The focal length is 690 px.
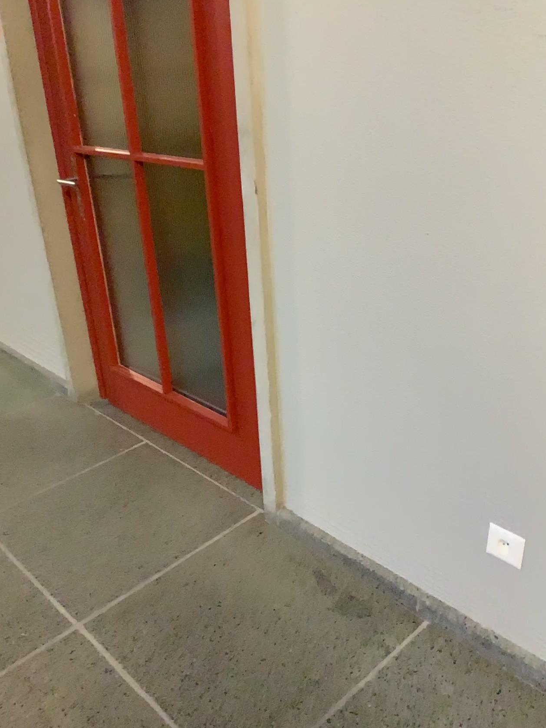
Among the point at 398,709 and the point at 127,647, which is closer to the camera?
the point at 398,709

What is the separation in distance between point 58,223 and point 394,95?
173 cm

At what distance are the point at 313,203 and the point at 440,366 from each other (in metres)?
0.50

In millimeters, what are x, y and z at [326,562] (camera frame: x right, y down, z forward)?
(158, 588, 2062)

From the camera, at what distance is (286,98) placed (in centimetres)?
165

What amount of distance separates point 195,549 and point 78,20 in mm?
1799

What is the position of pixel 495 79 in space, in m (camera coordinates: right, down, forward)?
(0.40, -0.52, 1.27)

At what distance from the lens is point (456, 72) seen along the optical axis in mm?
1316

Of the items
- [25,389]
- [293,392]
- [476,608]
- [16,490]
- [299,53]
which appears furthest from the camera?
[25,389]

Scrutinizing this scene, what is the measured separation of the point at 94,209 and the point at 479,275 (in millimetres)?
1825

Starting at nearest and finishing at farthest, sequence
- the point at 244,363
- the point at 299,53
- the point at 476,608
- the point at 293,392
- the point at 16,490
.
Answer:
the point at 299,53 → the point at 476,608 → the point at 293,392 → the point at 244,363 → the point at 16,490

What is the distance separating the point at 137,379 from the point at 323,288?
129cm

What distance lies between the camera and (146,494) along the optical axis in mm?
2451

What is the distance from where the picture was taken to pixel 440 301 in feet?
4.98

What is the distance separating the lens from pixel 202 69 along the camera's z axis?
1862 millimetres

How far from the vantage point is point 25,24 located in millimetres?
2426

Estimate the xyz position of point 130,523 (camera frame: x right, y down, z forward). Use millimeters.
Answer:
(-474, 529, 2300)

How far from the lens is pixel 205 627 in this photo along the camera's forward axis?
1.87 m

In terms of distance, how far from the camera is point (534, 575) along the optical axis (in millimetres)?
1581

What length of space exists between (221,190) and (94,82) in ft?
2.69

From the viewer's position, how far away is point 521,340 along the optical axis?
1.40 m

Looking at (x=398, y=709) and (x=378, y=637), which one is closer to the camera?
(x=398, y=709)

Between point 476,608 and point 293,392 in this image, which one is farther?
point 293,392
